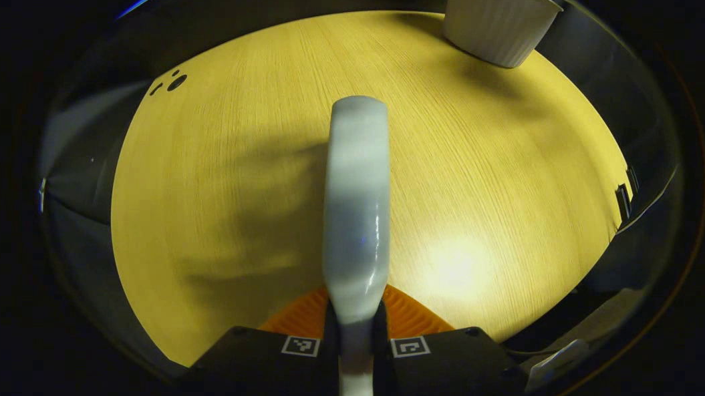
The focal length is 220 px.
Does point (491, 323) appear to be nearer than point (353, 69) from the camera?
Yes

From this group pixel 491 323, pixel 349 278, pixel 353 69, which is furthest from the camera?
pixel 353 69

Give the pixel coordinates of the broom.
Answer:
(357, 204)

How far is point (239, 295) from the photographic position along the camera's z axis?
167mm

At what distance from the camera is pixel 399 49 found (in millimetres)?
235

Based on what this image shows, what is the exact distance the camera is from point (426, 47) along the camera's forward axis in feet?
0.783

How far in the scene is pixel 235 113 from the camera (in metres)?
0.213

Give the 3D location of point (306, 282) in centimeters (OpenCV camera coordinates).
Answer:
(-4.0, 8.4, 17.0)

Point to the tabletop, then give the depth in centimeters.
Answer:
(226, 210), 18.7 centimeters

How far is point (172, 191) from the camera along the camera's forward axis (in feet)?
0.637

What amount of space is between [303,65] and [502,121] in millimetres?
273

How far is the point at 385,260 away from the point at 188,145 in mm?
275

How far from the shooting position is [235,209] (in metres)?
0.187

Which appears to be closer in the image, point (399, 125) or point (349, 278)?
point (349, 278)

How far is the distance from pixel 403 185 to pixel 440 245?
0.230ft

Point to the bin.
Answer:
[496, 13]

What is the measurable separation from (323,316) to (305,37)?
0.402 metres

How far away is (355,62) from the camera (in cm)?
22.6

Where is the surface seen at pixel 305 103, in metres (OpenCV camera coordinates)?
(-0.052, -0.118, 0.210)

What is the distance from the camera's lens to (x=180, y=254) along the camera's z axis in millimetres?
176
